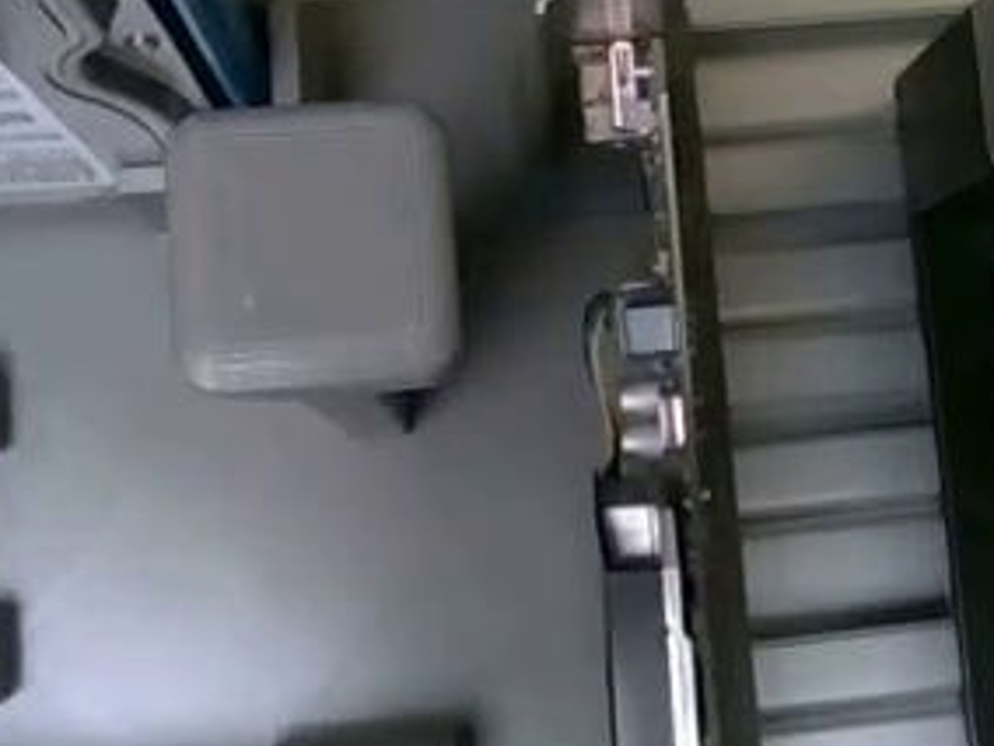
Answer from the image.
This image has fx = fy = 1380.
If the picture were rotated 90 degrees to the left, would the rounded grey block located at (316, 250) sit above or below the gpu located at (656, 649)? Below.
From the camera's view, which side of the rounded grey block located at (316, 250) faces away from the gpu located at (656, 649), right or left, so a sideways reach there won't hit the gpu located at (656, 649)? Left.
If the goal is to get the grey plastic tray located at (124, 474) farther from the photo's vertical midline, should I tap its left or right side? Right.
